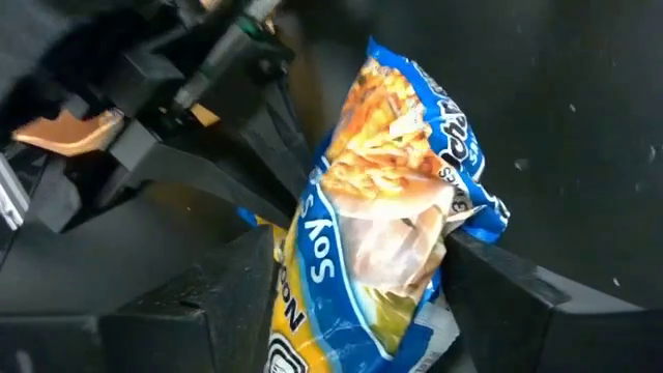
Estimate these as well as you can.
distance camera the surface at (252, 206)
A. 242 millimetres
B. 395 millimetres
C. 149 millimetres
C.

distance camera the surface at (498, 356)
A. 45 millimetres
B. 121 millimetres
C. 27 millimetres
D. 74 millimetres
D.

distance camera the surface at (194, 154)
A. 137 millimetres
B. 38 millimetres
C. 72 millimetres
A.

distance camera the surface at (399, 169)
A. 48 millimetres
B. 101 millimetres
B.

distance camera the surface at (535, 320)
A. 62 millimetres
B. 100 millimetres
A.

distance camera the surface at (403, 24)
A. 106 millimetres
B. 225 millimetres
B.

